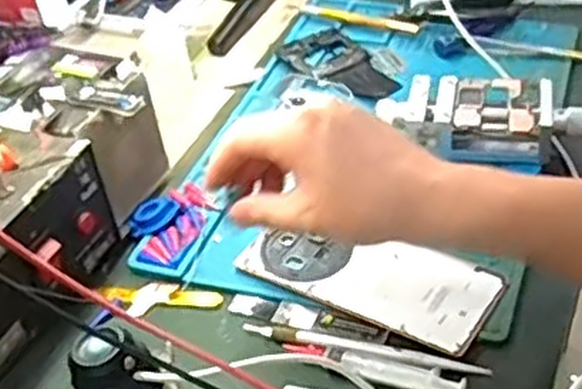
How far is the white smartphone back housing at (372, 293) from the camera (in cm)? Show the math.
Endpoints: (260, 232), (485, 323)
Real size: about 15.3 cm
Size in pixels = sqrt((485 - 260)^2 + (323 - 232)^2) = 243 px
Focal length: about 820 px
Depth = focal length * real size / size in pixels = 820 * 15.3 / 243 = 51.6 cm
